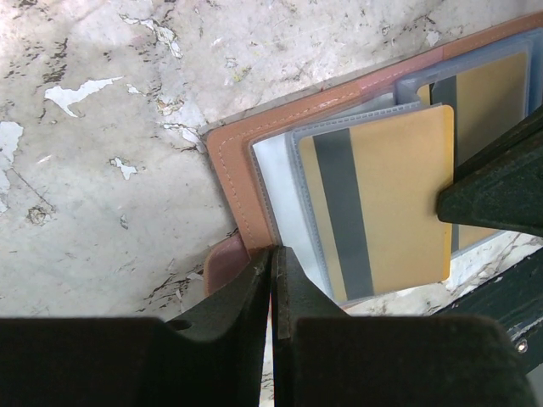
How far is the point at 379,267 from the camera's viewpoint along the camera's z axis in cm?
15.9

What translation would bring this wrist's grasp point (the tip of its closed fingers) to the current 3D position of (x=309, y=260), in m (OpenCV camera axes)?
(0.016, 0.004, 0.006)

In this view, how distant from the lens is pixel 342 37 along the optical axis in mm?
131

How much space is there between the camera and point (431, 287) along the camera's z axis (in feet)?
0.664

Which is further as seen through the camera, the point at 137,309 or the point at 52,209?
the point at 137,309

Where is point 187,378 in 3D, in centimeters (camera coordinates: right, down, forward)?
(-1.0, 2.1, 4.4)

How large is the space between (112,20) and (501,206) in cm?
13.9

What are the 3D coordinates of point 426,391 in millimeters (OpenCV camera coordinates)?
(13, 15, 29)

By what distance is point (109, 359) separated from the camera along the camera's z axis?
32 millimetres

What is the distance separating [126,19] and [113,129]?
1.26 inches

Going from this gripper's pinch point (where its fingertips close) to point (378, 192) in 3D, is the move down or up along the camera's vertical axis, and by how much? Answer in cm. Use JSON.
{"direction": "up", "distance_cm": 2.4}

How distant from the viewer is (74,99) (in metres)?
0.111

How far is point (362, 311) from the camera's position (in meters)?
0.190

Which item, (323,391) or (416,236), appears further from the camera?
(416,236)

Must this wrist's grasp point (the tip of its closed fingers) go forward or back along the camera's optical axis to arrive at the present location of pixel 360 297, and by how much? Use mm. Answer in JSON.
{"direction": "forward", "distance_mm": 19}

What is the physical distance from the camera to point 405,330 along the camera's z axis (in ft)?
0.105

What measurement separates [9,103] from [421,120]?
127mm

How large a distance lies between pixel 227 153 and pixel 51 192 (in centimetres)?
5.7

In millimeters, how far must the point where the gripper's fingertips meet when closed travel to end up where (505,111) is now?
116

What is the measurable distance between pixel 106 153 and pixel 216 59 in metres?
0.046

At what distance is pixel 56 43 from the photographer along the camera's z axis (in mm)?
104

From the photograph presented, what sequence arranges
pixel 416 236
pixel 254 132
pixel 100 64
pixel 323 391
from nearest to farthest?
pixel 323 391 → pixel 100 64 → pixel 254 132 → pixel 416 236

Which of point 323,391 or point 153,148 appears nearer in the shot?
point 323,391

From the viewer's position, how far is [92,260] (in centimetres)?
13.1

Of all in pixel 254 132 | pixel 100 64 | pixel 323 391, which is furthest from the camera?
pixel 254 132

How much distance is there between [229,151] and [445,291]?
15.6cm

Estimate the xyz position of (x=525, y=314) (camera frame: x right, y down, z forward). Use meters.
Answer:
(0.181, 0.079, 0.250)
